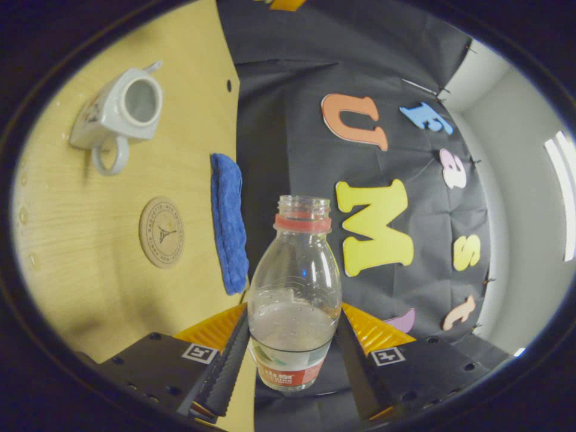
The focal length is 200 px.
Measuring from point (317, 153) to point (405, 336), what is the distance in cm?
72.3

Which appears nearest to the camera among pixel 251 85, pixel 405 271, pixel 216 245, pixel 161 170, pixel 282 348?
pixel 282 348

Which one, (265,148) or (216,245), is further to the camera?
(265,148)

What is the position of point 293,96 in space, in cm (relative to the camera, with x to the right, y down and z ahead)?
(1.6, -63.8, 74.4)

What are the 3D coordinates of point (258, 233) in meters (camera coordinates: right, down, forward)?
(-0.099, 0.068, 0.650)

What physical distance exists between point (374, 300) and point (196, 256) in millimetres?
624

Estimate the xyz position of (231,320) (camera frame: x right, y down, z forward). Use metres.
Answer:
(-0.039, 0.079, 0.109)

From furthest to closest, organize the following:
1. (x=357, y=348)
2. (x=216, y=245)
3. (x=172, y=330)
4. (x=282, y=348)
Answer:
(x=216, y=245) > (x=172, y=330) > (x=282, y=348) > (x=357, y=348)

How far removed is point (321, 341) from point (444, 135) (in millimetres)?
1409

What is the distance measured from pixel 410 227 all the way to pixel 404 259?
153 millimetres

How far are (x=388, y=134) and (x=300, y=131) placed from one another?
44.4 centimetres

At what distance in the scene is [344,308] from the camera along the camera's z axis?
0.407ft

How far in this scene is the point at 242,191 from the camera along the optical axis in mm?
673

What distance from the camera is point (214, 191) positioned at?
399mm

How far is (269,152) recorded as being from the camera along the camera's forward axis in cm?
68.7

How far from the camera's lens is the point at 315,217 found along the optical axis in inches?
4.46

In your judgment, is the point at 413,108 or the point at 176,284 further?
the point at 413,108

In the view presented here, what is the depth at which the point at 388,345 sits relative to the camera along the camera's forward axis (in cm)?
6.9

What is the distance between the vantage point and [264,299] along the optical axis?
108 millimetres

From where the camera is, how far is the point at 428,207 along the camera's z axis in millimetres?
703

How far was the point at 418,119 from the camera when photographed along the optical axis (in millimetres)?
825

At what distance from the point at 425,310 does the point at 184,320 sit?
0.906 m

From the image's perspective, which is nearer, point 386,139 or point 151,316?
point 151,316
